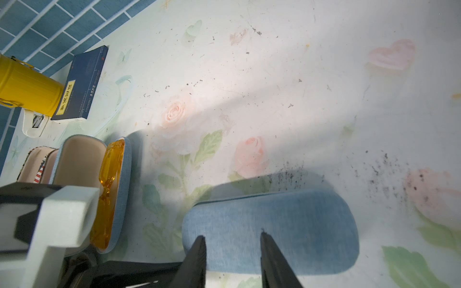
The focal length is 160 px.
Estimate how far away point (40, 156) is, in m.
0.334
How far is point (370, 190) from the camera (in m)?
0.150
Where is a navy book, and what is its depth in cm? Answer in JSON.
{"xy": [72, 109], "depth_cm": 39.1}
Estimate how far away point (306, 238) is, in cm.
12.4
